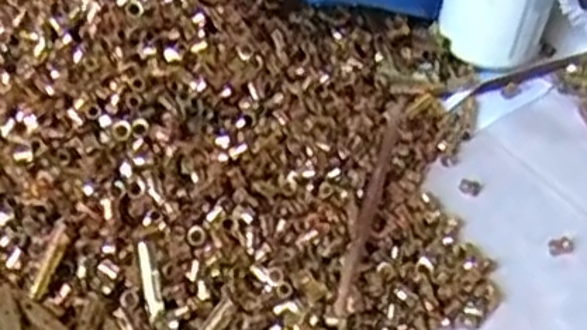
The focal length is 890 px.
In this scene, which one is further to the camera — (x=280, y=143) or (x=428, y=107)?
(x=428, y=107)

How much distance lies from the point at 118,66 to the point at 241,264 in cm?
12.4

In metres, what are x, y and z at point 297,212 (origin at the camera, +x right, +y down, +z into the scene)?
(0.002, 0.026, 0.484)

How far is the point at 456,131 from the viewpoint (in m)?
0.58

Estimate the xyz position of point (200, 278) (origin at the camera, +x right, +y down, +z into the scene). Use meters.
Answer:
(-0.047, 0.058, 0.457)

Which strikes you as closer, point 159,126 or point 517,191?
point 159,126

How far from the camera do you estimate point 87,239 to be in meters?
0.46

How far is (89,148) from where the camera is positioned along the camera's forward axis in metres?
0.47

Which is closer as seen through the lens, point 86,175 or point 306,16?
point 86,175

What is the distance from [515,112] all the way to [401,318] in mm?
199

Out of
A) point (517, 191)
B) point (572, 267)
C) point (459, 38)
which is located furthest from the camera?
point (459, 38)

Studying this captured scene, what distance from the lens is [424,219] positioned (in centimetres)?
51.7

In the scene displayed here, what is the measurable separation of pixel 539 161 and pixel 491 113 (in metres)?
0.05

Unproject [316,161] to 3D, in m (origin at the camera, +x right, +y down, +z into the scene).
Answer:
(0.013, -0.002, 0.505)

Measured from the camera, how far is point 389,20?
61.6 cm

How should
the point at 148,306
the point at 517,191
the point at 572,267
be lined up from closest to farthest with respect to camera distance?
the point at 148,306
the point at 572,267
the point at 517,191

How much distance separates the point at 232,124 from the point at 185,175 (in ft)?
0.13

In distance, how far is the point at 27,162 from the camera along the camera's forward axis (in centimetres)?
46.7

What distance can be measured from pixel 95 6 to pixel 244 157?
11.4 cm

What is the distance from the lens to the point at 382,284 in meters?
0.46

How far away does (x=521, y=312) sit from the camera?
0.47 meters

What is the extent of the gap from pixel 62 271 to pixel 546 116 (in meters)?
0.33

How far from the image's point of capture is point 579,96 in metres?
0.60
